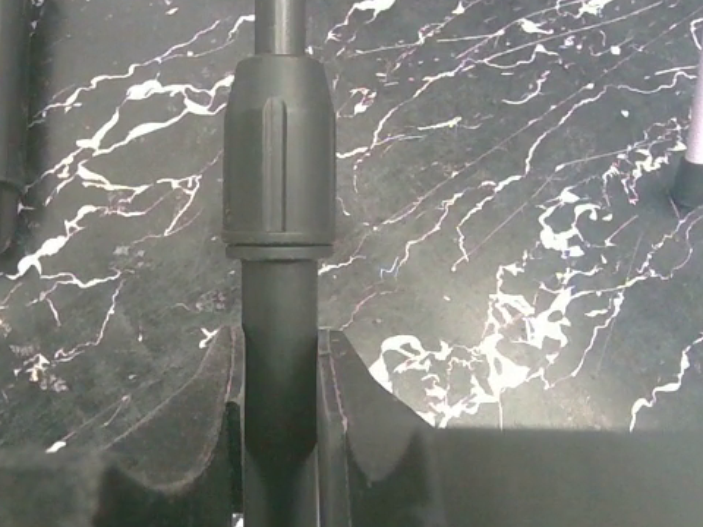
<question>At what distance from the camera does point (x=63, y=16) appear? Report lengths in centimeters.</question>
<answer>39</answer>
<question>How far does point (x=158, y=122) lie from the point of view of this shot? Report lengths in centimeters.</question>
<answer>37</answer>
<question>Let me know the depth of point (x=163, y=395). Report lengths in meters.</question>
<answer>0.31</answer>
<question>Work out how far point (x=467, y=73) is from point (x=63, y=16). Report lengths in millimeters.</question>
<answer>259</answer>
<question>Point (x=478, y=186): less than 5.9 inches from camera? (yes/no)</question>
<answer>No.</answer>
